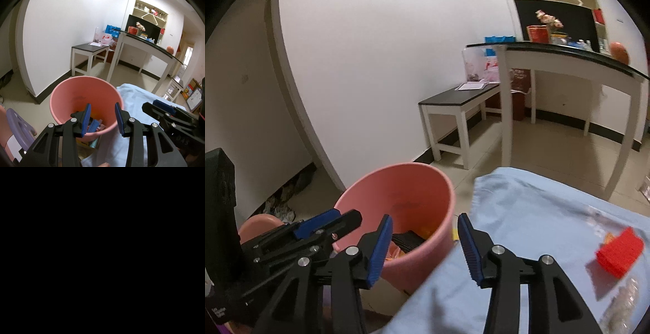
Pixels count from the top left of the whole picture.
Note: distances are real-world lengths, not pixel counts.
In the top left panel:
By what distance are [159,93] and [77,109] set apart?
1652 millimetres

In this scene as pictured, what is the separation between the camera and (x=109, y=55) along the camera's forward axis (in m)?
1.754

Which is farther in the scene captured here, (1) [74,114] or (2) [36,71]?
(2) [36,71]

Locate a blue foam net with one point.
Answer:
(94, 126)

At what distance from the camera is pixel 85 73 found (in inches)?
41.69

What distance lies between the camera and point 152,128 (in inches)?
2.36

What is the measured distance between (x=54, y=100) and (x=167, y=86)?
5.364 ft

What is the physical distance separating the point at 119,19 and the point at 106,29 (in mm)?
415

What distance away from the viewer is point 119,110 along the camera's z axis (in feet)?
0.330

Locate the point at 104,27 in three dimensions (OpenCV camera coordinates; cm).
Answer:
(3.8, -135.6, 150.8)

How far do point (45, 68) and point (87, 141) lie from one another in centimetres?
72.2

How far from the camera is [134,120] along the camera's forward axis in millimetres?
75

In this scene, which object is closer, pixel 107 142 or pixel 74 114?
pixel 107 142

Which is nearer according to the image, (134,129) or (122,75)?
(134,129)

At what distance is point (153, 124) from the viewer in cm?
6.5

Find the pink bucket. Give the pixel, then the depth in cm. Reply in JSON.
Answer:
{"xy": [64, 90], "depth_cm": 26.3}

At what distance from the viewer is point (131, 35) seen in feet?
1.845

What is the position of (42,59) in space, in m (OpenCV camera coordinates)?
(-0.547, -0.222, 0.528)

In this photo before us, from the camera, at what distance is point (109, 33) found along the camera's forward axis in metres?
1.525
